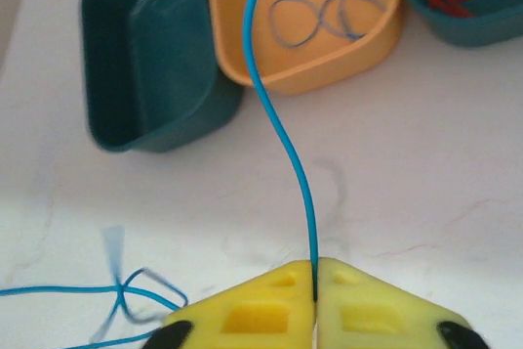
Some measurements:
> Left/right offset of the dark teal bin at (159, 93) with respect to the end effector in inches? Answer in JSON. Count left as positive.
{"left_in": 7.1}
> Where along the depth axis is the dark teal bin at (159, 93), counting from the camera in inches? Answer in JSON.
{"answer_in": 17.4}
> how far left or right do the fingers have to go to be in line with the yellow bin at (328, 18)
Answer in inches. Answer in JSON. Count left as positive.
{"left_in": -0.5}
> What distance is the yellow bin at (328, 18) from the camera at in inches? Answer in JSON.
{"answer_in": 14.7}
> Is the yellow bin at (328, 18) higher or lower than the gripper's aim point in the wrist camera, and by what distance in inches? Answer in JSON. Count up as positive.
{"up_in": 0.5}
